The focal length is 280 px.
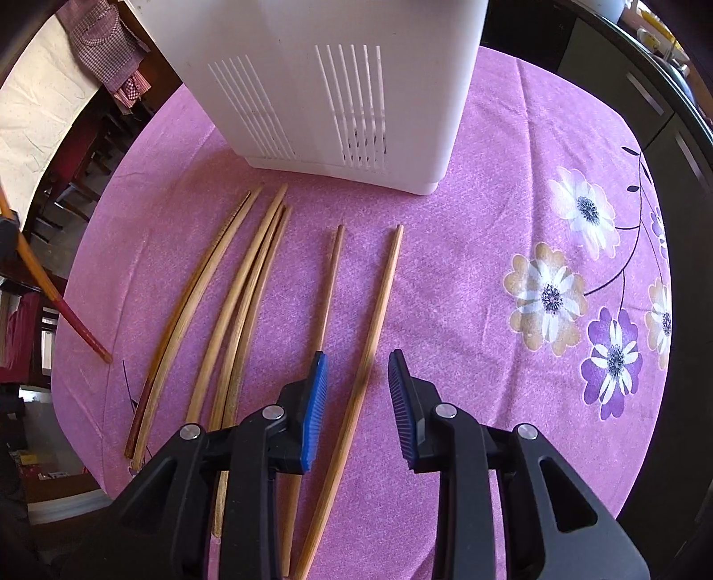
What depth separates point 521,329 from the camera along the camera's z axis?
0.13 meters

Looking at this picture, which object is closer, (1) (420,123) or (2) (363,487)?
(1) (420,123)

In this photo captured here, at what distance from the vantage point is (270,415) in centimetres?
7.8

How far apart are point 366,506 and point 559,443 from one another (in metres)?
0.12

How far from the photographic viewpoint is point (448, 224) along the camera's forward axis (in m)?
0.15

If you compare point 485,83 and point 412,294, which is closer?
point 412,294

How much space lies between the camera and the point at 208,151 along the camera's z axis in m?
0.18

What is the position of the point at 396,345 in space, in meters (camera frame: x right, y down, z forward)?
(0.021, 0.025, 0.135)

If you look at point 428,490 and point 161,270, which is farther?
point 161,270

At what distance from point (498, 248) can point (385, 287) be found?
2.73 inches

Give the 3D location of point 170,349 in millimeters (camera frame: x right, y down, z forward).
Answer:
(-119, 36, 147)

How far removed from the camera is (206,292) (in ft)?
0.51

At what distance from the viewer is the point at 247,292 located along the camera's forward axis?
147 millimetres

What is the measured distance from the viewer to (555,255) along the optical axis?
133 mm

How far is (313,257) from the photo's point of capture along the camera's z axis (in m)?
0.15

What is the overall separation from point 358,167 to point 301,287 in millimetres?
73

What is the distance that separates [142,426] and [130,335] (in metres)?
0.07

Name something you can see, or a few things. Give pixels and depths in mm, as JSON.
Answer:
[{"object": "pink tablecloth", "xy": [490, 268], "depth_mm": 137}]
